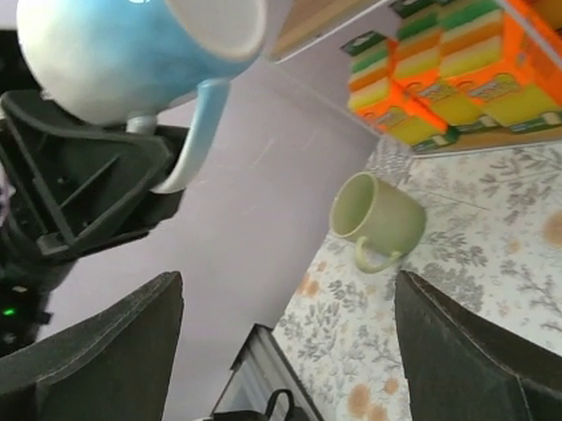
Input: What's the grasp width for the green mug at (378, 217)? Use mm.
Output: 118 mm
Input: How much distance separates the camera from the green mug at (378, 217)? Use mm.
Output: 607 mm
